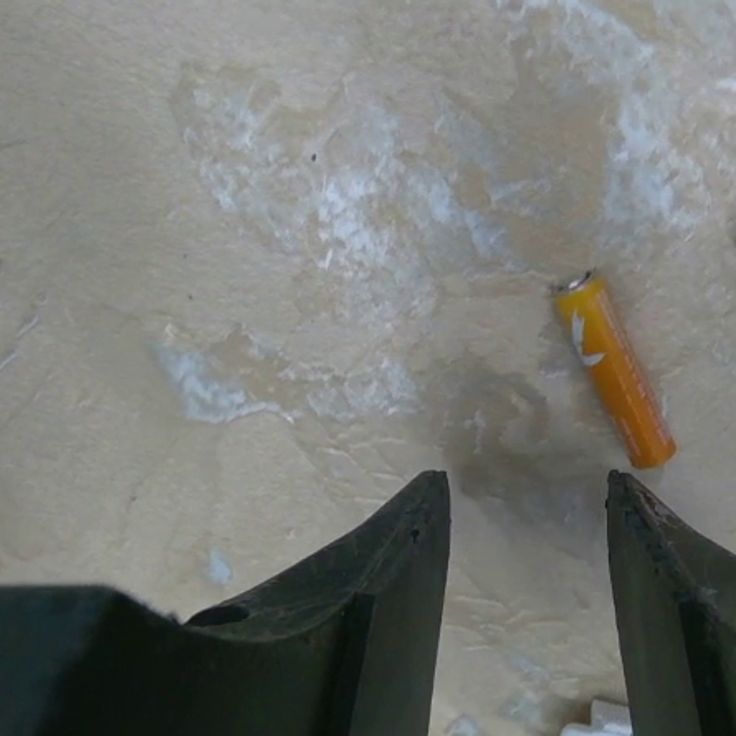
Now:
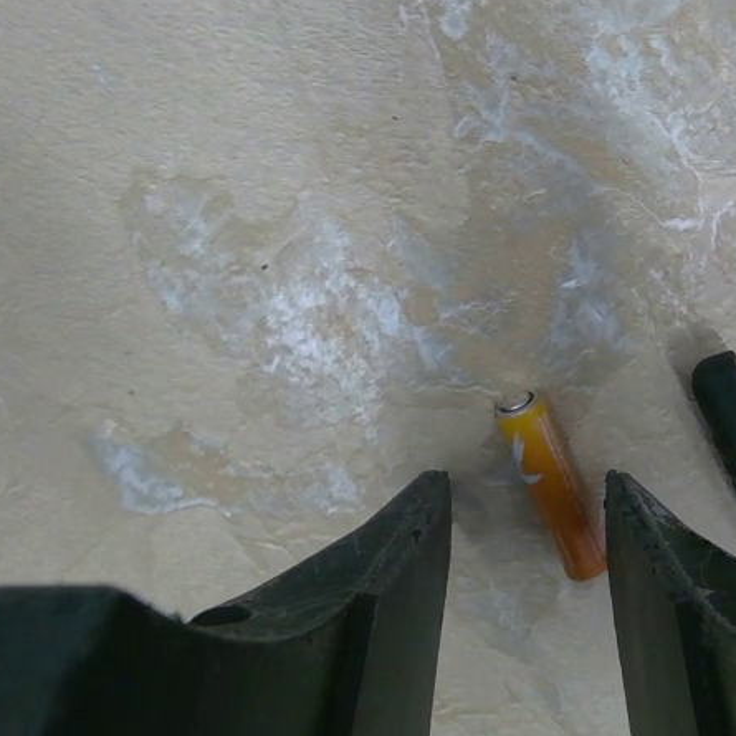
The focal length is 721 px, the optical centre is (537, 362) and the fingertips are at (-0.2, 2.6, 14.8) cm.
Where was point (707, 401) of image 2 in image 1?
out of view
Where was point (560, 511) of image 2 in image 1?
[624, 395]
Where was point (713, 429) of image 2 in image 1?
out of view
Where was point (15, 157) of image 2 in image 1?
[67, 60]
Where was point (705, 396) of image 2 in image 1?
out of view
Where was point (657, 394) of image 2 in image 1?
[717, 270]
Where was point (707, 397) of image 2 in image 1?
out of view
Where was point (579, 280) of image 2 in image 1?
[631, 151]
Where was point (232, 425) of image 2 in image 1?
[289, 326]
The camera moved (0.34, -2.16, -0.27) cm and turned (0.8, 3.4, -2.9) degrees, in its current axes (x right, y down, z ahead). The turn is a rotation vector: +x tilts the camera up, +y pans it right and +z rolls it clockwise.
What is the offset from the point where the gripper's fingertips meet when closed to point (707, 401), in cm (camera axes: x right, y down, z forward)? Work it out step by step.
Match in image 1: out of view, so can't triangulate
Depth by eye ≈ 13.6 cm
Right of the camera = (x − centre x) × depth ÷ focal length = (707 − 537) × 13.6 ÷ 721 = 3.2 cm
Down from the camera = (y − centre y) × depth ÷ focal length = (401 − 362) × 13.6 ÷ 721 = 0.7 cm
From the fingertips = (right, down, depth) − fingertips = (3.2, 0.7, 13.6) − (-0.2, 2.6, 14.8) = (3.4, -1.9, -1.2) cm
Would closing now pinch that exact spot? no
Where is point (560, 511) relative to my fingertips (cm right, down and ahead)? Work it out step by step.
Match in image 1: (624, 395)
Lens distortion: small
Corrected for the turn = (624, 395) rotated by (-0.8, -3.4, 2.9) degrees = (579, 408)
Disparity in y = 408 − 511 = -103 px
Pixels from centre = 408 − 362 = 46 px
Depth = (focal length × move down − pixels from centre × move ahead) ÷ disparity = (721 × (-2.16) − 46 × (-0.27)) ÷ (-103) = (-1557.36 − (-12.42)) ÷ (-103) = -1544.94 ÷ (-103) = 15.0 cm
Right of the camera = (x − centre x) × depth ÷ focal length = (560 − 537) × 15.0 ÷ 721 = 0.5 cm
Down from the camera = (y − centre y) × depth ÷ focal length = (511 − 362) × 15.0 ÷ 721 = 3.1 cm
From the fingertips = (right, down, depth) − fingertips = (0.5, 3.1, 15.0) − (-0.2, 2.6, 14.8) = (0.7, 0.5, 0.2) cm
Would closing now pinch that exact spot? yes
